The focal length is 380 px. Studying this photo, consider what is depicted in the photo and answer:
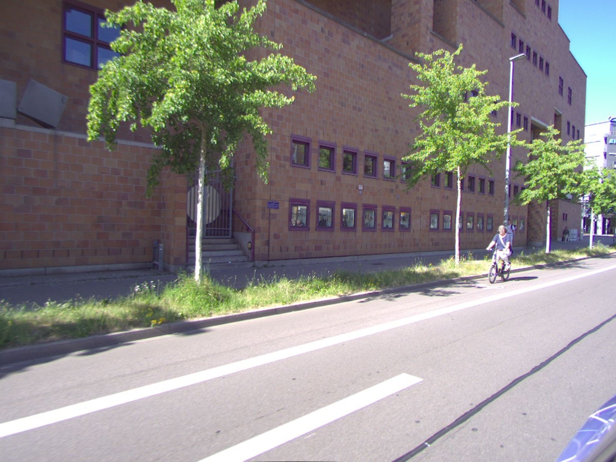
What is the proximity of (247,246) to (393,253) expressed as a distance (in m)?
6.88

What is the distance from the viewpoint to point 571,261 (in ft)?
63.1

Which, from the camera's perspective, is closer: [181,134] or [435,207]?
[181,134]

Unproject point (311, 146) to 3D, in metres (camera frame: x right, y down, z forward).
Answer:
(0.11, -2.74, 12.81)

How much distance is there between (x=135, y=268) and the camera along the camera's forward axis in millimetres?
10093

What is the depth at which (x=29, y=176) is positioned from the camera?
27.8 ft

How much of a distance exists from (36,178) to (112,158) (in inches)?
68.4

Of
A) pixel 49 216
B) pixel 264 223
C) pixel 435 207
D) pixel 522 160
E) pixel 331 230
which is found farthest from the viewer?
pixel 522 160

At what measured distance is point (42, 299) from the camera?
6482 mm

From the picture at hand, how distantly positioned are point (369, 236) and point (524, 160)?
12.1 metres

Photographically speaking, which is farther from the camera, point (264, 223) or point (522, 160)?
point (522, 160)

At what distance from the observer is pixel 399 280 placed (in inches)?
401

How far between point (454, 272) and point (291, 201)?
219 inches

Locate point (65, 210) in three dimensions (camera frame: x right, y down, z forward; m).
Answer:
(-5.81, -0.48, 8.98)

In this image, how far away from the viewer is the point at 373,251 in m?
15.2

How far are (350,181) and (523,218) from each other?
16.4m

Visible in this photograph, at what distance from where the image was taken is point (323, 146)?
13.3 m

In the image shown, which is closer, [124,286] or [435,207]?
[124,286]

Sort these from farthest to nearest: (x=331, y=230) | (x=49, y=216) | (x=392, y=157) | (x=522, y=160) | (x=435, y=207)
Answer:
(x=522, y=160) > (x=435, y=207) > (x=392, y=157) > (x=331, y=230) > (x=49, y=216)

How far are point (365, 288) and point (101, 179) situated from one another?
703cm

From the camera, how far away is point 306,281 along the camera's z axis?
9.03 metres

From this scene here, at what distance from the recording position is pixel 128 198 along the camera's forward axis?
9916mm

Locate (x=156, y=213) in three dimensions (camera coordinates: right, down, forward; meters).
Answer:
(-4.16, -0.48, 10.40)
